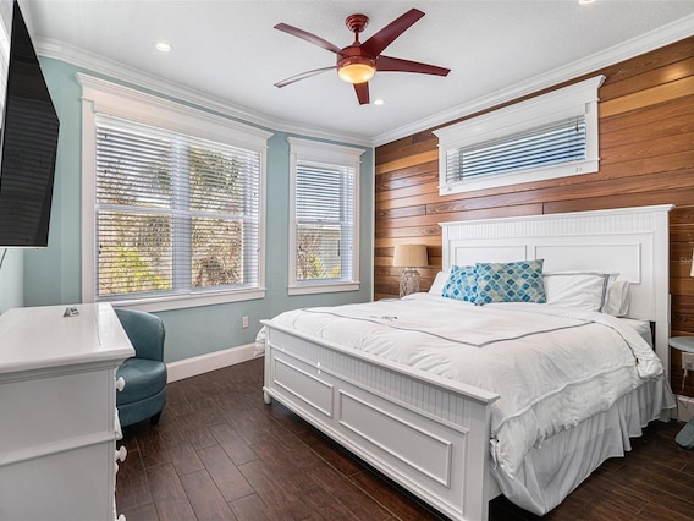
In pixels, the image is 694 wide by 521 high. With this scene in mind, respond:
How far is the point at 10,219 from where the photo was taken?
46.2 inches

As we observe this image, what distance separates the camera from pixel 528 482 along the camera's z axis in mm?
1659

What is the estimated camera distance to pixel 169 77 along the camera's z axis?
10.9 feet

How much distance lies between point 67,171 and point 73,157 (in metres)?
0.13

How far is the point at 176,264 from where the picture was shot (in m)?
3.54

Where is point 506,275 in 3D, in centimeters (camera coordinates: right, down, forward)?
(132, 13, 320)

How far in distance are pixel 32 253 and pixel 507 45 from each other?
12.9ft

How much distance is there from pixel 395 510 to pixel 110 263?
2.83 m

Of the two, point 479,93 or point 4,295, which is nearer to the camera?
point 4,295

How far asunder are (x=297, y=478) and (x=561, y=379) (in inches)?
55.7

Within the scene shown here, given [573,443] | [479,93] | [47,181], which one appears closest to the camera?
[47,181]

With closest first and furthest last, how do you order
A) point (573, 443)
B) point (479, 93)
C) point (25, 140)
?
point (25, 140)
point (573, 443)
point (479, 93)

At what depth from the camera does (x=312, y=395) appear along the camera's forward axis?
248 cm

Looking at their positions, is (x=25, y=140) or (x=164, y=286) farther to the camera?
(x=164, y=286)

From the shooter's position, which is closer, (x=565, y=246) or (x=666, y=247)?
(x=666, y=247)

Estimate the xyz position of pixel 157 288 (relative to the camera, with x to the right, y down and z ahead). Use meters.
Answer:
(-1.75, 0.25, 3.41)

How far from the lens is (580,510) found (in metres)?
1.80

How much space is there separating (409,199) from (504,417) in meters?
3.54

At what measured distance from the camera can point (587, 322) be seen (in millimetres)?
2455

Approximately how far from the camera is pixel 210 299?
149 inches

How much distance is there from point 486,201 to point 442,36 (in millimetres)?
1715

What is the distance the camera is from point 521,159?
12.2ft

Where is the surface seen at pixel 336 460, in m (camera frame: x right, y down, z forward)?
(-0.06, 1.15, 2.18)
